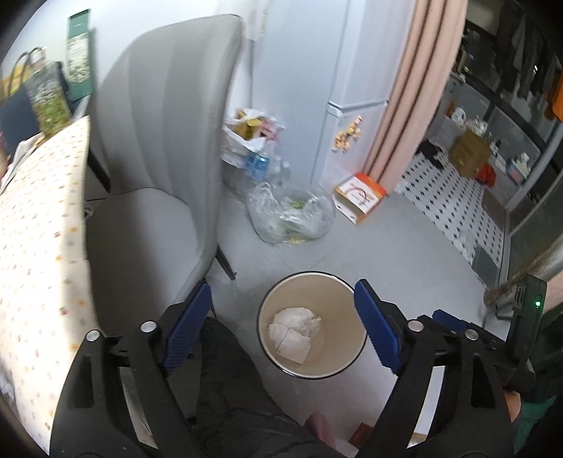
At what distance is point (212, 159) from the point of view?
0.320 metres

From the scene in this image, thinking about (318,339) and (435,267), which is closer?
(318,339)

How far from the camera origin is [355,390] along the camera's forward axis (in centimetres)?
63.6

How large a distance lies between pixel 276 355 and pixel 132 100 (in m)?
0.712

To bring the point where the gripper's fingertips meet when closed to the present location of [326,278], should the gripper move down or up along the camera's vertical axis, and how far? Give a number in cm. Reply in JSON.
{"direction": "down", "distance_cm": 8.8}

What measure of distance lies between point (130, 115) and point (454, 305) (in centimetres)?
159.8

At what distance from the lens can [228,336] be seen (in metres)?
0.537

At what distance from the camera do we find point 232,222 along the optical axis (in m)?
1.054

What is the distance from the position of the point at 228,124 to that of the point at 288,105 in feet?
0.961

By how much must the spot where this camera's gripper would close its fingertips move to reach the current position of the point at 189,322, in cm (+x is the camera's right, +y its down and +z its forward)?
(-4.0, 0.8, -4.9)

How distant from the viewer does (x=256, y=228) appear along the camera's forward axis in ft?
3.136

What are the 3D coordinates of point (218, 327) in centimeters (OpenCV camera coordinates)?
(-18.9, 30.7, 58.1)

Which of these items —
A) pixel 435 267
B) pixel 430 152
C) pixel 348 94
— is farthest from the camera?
pixel 430 152

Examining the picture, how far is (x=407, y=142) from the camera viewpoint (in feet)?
2.990

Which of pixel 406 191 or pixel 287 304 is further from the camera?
pixel 406 191

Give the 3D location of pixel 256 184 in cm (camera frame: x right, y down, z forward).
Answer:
(-10.5, -17.4, 91.1)

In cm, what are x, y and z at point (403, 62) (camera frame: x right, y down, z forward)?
(56.9, -75.5, 66.8)

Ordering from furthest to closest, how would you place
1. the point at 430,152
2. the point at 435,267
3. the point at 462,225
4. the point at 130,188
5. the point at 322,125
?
the point at 430,152 > the point at 462,225 > the point at 435,267 > the point at 322,125 > the point at 130,188

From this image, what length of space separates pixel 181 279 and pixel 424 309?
1062 millimetres

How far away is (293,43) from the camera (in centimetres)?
60.4

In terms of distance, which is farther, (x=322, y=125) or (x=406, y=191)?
(x=406, y=191)

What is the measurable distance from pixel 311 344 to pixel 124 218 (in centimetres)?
65.3

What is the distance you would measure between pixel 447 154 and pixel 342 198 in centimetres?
188.5

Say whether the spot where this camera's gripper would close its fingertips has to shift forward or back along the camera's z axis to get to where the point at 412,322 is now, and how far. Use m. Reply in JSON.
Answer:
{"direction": "back", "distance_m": 0.061}

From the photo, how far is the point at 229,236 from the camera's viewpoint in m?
1.006

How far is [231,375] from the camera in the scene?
0.347 metres

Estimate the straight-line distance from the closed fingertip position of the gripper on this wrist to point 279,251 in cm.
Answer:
85.9
